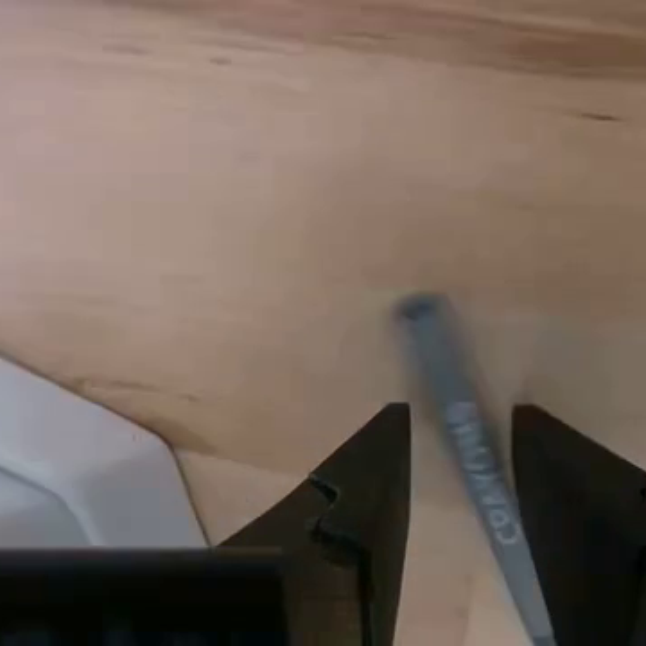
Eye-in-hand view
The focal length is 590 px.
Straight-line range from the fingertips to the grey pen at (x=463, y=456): 0.6 cm.
